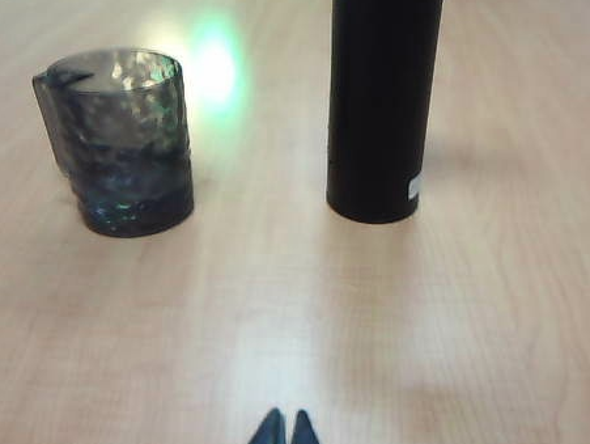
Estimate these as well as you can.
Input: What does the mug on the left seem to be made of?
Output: It seems to be made of see-through glass or plastic.
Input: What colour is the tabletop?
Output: The tabletop is light brown.
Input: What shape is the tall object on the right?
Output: It is shaped like a cylinder.
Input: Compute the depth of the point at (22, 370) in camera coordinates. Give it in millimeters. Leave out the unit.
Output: 294
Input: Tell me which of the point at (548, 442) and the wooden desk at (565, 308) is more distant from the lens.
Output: wooden desk at (565, 308)
